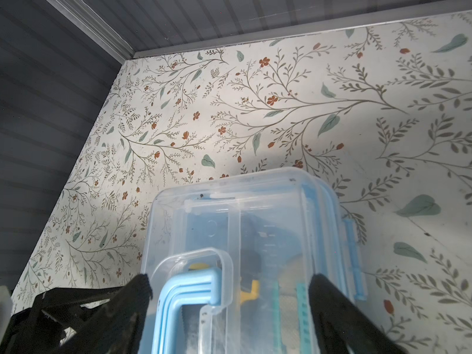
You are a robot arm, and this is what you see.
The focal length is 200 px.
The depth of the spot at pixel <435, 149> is 20 cm.
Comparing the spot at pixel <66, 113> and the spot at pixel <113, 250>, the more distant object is the spot at pixel <66, 113>.
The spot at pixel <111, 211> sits 41 cm from the camera.
